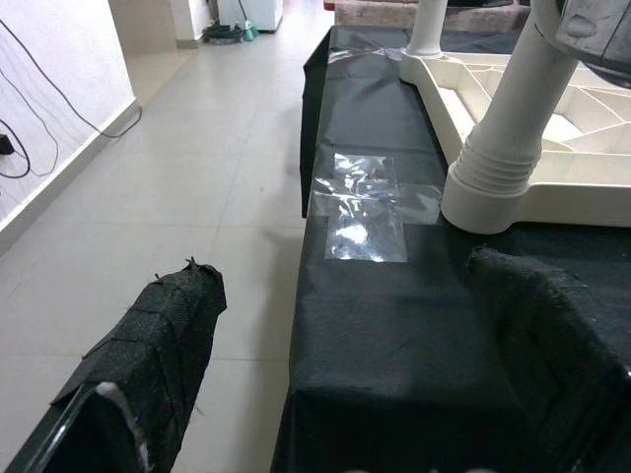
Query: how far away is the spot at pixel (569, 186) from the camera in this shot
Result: 277 mm
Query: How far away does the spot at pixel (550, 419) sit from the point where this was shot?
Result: 71 mm
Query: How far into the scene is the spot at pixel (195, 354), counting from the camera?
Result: 83 mm
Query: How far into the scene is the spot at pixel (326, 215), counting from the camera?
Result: 306 mm
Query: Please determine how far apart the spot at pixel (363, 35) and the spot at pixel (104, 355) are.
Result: 806 mm
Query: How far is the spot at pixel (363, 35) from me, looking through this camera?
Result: 752 mm
